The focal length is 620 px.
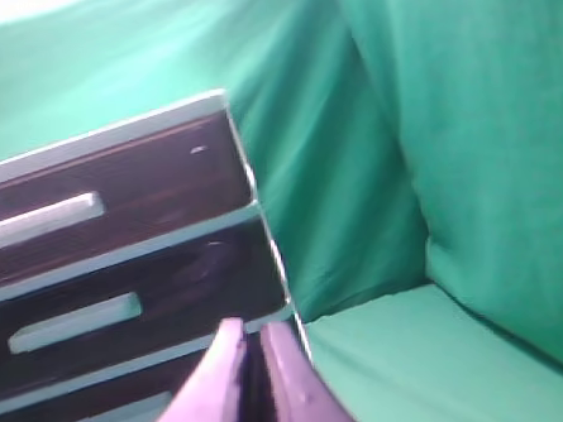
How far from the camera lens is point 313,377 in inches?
3.71

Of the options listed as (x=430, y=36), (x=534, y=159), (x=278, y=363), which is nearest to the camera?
(x=278, y=363)

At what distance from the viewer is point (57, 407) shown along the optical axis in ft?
1.720

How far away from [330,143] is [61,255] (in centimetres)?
33.3

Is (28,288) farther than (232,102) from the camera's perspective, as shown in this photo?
No

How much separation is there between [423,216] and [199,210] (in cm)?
31.7

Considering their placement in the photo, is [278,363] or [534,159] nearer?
[278,363]

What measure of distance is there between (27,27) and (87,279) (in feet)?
1.064

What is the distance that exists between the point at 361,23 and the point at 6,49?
383 millimetres

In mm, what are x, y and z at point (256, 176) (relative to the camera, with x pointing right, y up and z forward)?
(-28, 39, 690)

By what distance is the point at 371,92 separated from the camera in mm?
696

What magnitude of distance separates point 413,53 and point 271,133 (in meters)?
0.197

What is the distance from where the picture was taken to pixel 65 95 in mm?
673

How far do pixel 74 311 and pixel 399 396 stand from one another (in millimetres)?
276

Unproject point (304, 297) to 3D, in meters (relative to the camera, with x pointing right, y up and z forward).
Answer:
(0.025, -0.098, 0.710)

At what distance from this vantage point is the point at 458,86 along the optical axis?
49.5 cm

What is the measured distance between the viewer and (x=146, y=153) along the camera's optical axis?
18.85 inches

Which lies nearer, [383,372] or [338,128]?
[383,372]

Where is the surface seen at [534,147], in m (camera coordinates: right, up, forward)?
(0.171, 0.044, 0.428)

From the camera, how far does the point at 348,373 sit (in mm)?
586

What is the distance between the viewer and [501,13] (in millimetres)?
406

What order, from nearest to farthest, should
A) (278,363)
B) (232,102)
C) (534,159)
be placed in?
(278,363) → (534,159) → (232,102)

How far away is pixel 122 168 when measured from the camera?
48.0 cm
